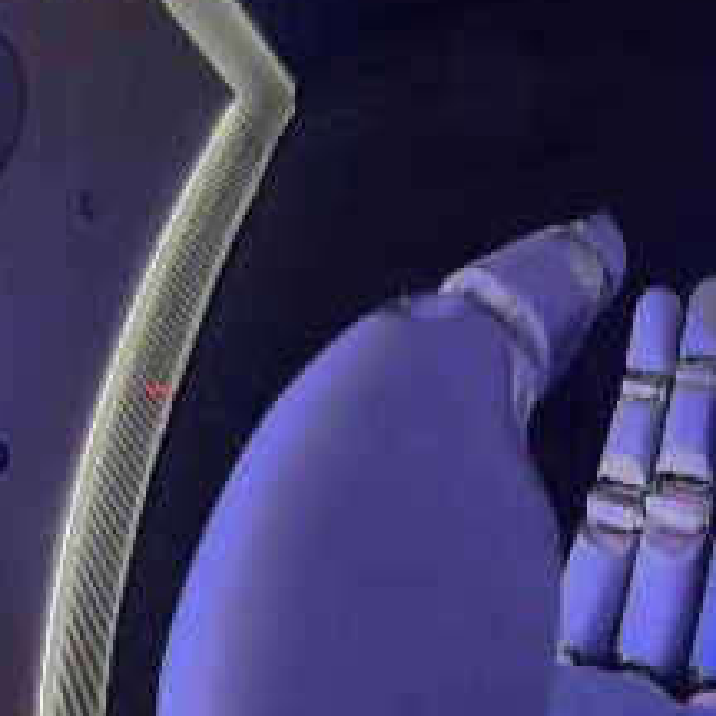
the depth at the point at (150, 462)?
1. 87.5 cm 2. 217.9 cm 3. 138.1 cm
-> 3
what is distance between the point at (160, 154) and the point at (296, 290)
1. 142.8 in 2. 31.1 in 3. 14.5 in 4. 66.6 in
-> 2
